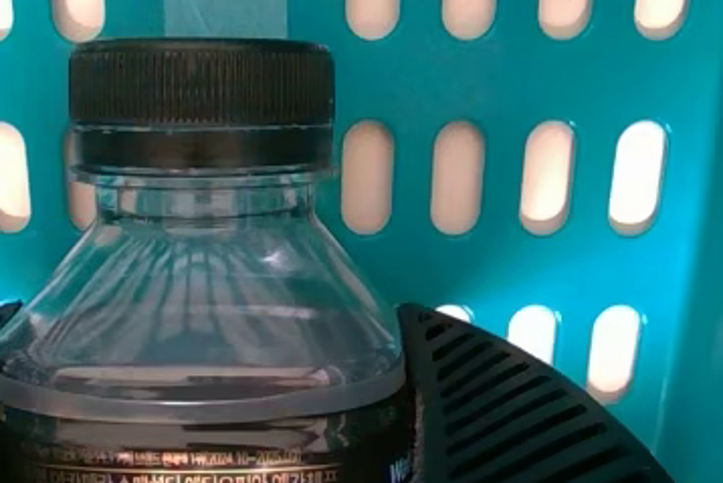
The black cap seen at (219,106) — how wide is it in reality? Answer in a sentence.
The black cap seen at (219,106) is approximately 16 millimeters in width.
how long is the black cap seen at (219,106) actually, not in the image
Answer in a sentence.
The actual length of the black cap seen at (219,106) is close to 37 millimeters.
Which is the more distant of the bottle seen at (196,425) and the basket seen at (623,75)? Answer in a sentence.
For the bottle seen at (196,425) versus the basket seen at (623,75), the deeper object is the basket.
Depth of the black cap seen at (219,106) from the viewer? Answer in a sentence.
The z-distance from the camera to the black cap seen at (219,106) is 103 millimeters.
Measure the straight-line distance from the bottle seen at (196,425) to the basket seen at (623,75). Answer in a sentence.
The distance from the bottle seen at (196,425) to the basket seen at (623,75) is 111 millimeters.
